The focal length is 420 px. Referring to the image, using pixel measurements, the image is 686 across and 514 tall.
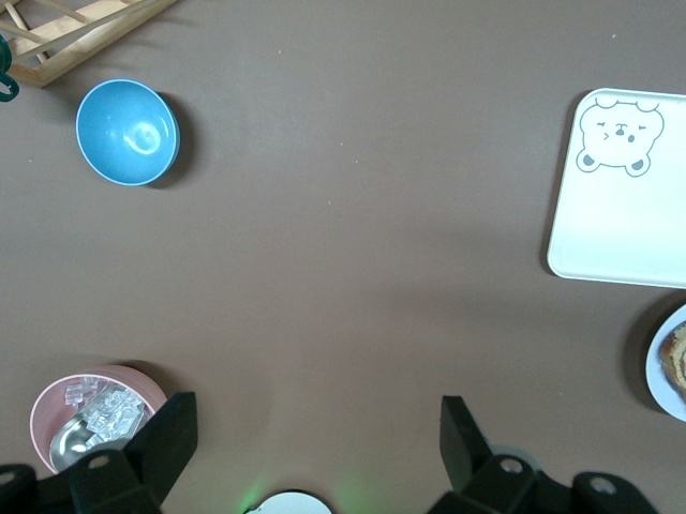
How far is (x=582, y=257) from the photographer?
24.14 inches

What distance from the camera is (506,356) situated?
2.140ft

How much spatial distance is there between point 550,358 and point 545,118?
0.364 meters

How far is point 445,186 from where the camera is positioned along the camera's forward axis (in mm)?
599

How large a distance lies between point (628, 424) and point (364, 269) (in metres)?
0.505

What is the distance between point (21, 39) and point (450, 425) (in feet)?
2.187

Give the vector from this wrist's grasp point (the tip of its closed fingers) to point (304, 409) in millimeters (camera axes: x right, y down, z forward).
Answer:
(-58, 181, 517)

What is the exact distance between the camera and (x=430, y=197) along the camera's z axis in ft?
1.978

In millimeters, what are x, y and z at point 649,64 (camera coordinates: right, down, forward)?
(409, -266, 557)

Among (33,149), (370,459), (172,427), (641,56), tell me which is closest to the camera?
(172,427)

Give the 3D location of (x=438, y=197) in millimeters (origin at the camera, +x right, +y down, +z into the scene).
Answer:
(134, -93, 603)

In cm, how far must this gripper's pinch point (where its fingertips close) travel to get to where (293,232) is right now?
47.2

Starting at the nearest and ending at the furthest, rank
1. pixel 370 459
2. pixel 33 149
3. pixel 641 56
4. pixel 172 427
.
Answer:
pixel 172 427
pixel 641 56
pixel 33 149
pixel 370 459

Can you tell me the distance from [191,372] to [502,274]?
51.4 cm

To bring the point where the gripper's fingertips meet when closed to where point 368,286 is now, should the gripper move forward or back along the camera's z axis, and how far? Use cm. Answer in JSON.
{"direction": "forward", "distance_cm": 46.9}

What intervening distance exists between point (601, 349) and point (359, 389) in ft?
1.267

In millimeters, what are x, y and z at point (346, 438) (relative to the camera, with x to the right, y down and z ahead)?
(1, 295, 690)

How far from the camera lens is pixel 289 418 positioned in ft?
2.247

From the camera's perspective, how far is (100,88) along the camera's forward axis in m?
0.535

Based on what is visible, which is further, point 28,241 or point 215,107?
point 28,241

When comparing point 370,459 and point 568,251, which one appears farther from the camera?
point 370,459

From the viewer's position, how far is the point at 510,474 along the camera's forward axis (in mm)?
102

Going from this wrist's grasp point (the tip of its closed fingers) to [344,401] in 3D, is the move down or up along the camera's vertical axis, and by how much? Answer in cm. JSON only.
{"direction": "down", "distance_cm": 16.5}

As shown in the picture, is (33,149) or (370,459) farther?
(370,459)

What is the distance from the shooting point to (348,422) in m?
0.683

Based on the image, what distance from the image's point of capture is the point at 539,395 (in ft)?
2.183

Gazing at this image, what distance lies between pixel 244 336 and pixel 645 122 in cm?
66.0
